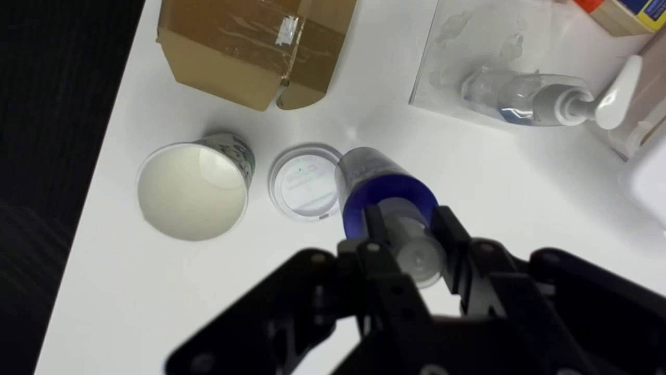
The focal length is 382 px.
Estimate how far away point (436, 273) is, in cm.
14.9
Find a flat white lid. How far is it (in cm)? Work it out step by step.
Pixel: (308, 182)
Edge pixels: (303, 220), (305, 144)
Apparent size = √((305 - 303)² + (220 - 144)²) = 76 px
Real size ≈ 8.3 cm
Distance = focal length × real size / apparent size = 382 × 8.3 / 76 = 41.7 cm
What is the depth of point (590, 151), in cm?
41.2
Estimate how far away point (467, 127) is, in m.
0.40
